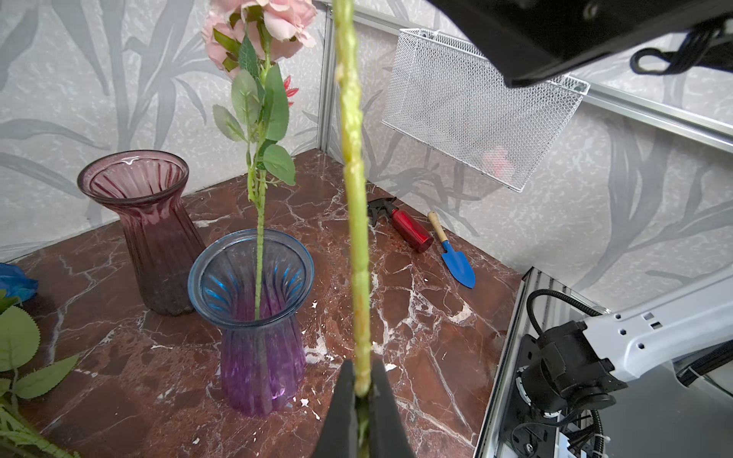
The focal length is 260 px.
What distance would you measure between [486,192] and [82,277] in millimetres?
815

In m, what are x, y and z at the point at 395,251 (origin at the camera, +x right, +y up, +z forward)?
(0.070, -0.051, 0.597)

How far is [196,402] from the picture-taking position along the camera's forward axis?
0.330 meters

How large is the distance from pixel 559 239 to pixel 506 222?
0.383 feet

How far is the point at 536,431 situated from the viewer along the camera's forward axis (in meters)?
0.375

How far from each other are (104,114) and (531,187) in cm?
85.0

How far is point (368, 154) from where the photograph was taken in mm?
824

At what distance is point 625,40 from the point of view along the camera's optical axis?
0.077m

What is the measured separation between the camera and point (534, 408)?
1.288 feet

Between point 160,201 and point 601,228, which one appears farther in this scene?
point 601,228

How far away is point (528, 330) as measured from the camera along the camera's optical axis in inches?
20.03

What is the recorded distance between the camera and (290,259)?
0.856ft

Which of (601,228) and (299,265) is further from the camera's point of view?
(601,228)

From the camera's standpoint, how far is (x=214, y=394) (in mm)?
340

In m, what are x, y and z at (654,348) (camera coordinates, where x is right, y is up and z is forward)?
(0.323, -0.126, 0.286)

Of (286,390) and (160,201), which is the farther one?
(286,390)

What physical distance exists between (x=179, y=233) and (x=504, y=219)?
679 mm
